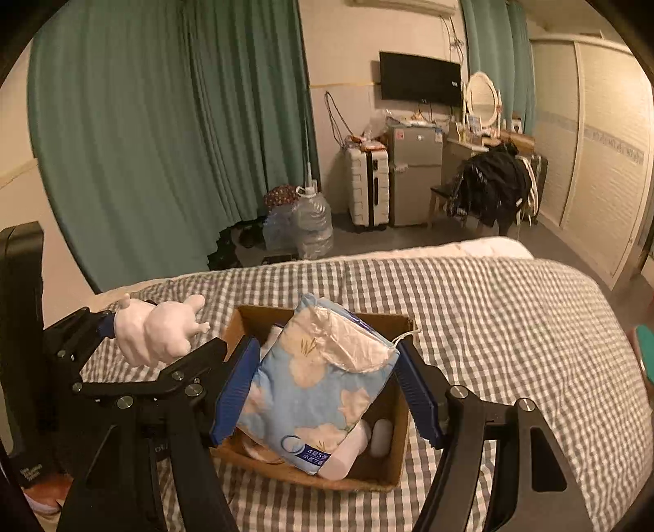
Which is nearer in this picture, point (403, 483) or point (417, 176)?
point (403, 483)

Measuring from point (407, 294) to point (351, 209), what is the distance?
1.56 meters

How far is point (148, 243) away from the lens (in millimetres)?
1067

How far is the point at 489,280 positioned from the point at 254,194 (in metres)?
2.12

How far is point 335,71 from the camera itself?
58.84 inches

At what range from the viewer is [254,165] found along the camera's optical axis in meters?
1.99

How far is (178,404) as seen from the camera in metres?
0.06

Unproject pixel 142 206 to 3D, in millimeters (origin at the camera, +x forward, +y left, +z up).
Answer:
(1016, 952, 353)

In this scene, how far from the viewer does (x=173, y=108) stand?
1.27 meters

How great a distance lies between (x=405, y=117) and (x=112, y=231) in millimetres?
2141

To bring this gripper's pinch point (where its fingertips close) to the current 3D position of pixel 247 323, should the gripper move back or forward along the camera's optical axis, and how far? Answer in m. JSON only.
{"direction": "forward", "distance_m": 0.196}

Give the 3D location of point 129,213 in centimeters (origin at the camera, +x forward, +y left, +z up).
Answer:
(91.8, 94.9, 29.6)

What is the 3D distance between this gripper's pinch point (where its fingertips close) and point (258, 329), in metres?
0.22

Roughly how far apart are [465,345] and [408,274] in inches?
6.78

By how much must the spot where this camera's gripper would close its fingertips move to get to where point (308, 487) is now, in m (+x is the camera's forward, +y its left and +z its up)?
(0.089, 0.022, -0.214)

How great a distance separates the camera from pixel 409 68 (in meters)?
1.42

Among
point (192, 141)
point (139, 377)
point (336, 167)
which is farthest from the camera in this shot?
point (336, 167)

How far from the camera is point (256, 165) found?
1.99m

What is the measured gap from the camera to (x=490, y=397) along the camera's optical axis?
273mm

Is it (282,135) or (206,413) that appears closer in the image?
(206,413)

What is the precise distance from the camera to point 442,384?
77 mm

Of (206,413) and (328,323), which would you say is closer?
(206,413)

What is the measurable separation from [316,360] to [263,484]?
26.8 cm

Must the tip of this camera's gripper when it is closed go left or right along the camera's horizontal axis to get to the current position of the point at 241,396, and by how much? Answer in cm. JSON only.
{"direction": "left", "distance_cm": 3.4}

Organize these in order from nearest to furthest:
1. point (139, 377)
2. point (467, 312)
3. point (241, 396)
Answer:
point (241, 396), point (139, 377), point (467, 312)

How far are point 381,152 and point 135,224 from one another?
1546 mm

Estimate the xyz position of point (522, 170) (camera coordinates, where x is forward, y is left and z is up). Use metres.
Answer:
(0.903, -0.994, 0.527)
